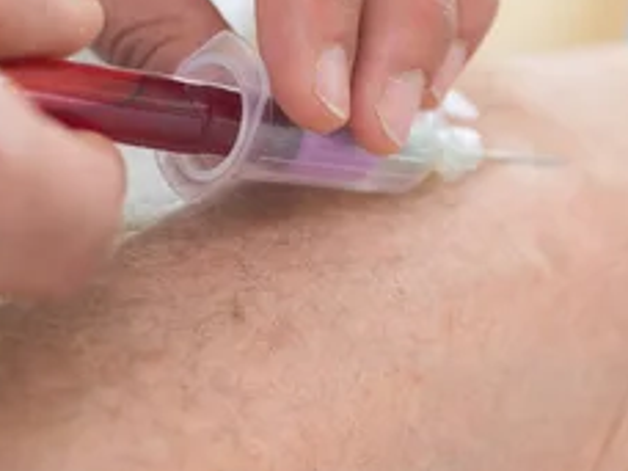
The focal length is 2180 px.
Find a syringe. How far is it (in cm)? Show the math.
Pixel: (241, 128)
Opposite edges: (9, 78), (549, 161)
Size in pixels = sqrt((549 - 9)**2 + (161 - 78)**2) = 546 px
Physical size ~ 9.1 cm
Depth = focal length * physical size / size in pixels = 2180 * 9.1 / 546 = 36.3 cm
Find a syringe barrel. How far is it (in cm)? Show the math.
Pixel: (290, 141)
Opposite edges: (177, 72), (433, 172)
Size in pixels = sqrt((433 - 177)**2 + (172 - 72)**2) = 275 px
Physical size ~ 4.7 cm
Depth = focal length * physical size / size in pixels = 2180 * 4.7 / 275 = 37.3 cm
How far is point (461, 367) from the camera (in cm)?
37.6
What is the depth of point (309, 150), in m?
0.38
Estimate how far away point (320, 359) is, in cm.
36.4
